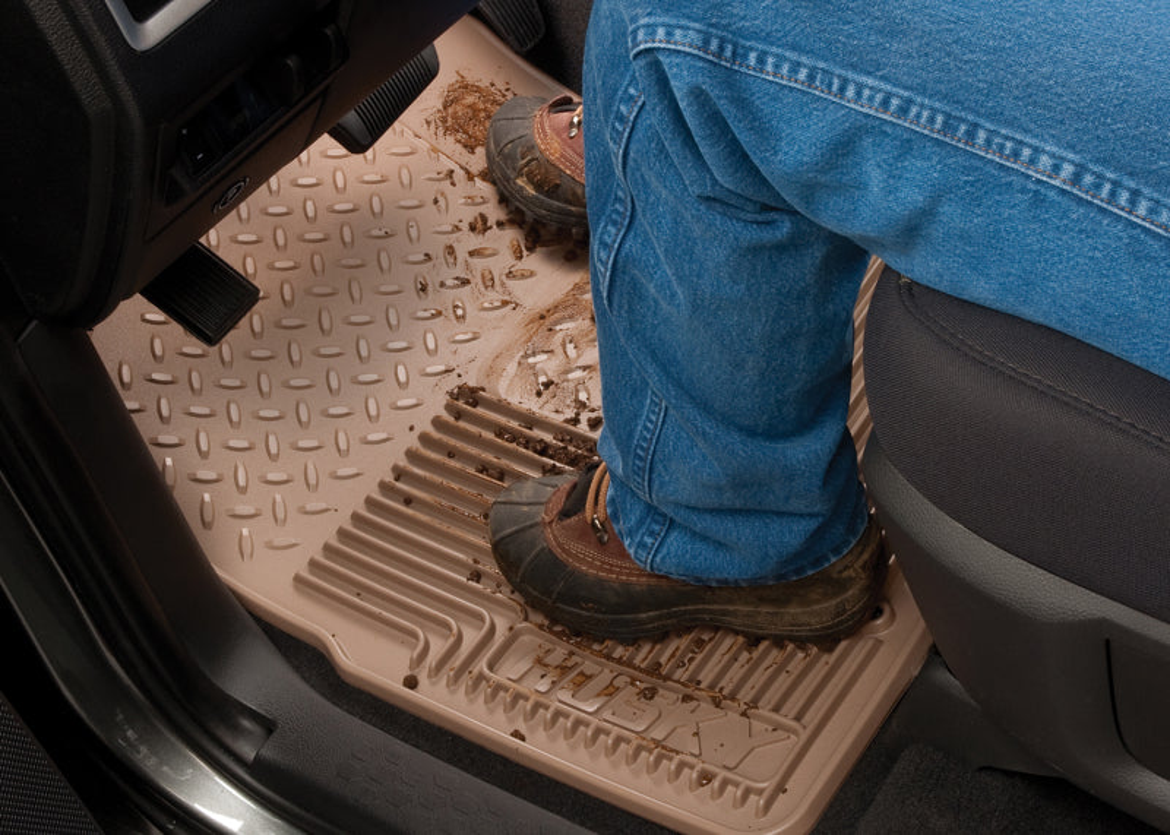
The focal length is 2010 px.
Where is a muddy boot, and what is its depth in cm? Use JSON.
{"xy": [647, 601], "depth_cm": 149.5}
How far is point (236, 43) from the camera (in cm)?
123.2
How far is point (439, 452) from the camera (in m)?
1.678
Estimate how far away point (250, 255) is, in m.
1.804
